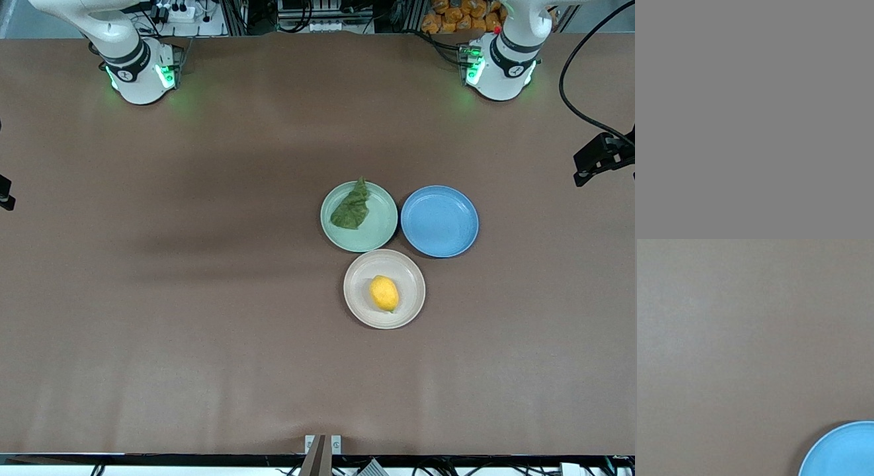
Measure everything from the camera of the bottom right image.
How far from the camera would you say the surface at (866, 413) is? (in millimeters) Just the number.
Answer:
595
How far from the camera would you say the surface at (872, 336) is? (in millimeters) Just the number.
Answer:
594
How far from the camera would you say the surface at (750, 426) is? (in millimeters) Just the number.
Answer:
605
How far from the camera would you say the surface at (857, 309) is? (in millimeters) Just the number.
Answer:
596
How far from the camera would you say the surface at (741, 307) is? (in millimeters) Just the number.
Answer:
605
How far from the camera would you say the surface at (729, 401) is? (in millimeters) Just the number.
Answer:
607
